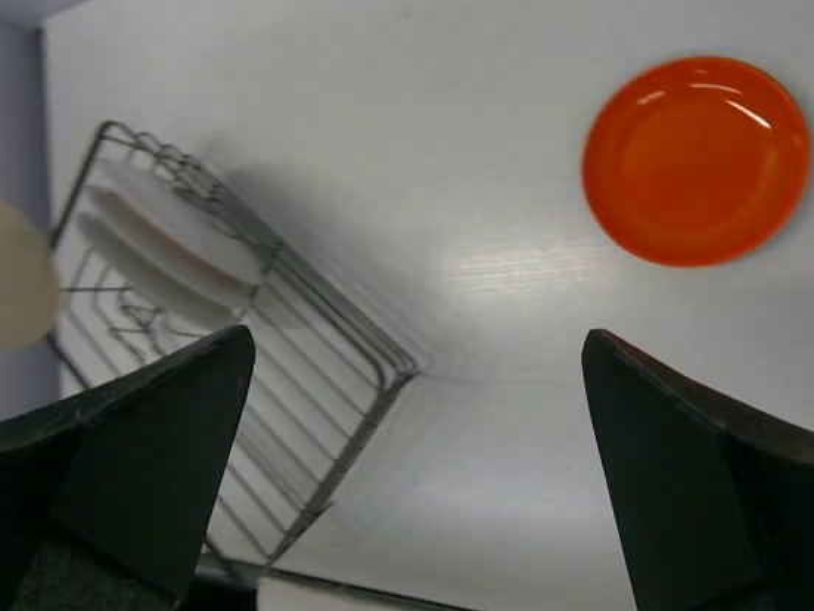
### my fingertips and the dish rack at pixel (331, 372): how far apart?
0.45 m

